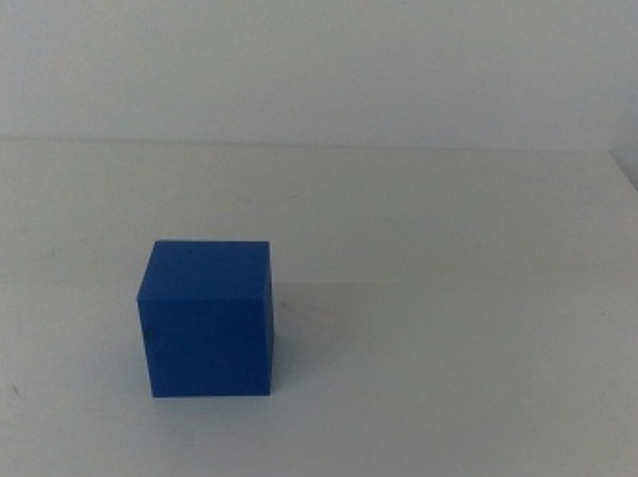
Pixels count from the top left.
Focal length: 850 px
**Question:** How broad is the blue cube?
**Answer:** 2.1 inches

